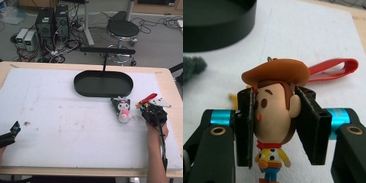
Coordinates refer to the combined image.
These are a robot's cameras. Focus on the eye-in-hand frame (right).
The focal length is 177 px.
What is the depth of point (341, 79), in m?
0.181
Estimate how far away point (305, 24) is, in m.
0.243
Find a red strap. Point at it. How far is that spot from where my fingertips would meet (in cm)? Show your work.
Where the fingertips would meet: at (270, 106), depth ≈ 11.2 cm
Red strap: at (332, 68), depth ≈ 18.9 cm
Forward = object depth − fingertip depth = 18.9 − 11.2 = 7.7 cm
Right of the fingertips ≈ 7.2 cm
Down from the fingertips ≈ -3.6 cm
Total distance = √(forward² + right² + down²) = √(7.7² + 7.2² + (-3.6)²) = 11.1 cm
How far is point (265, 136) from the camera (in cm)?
8.2
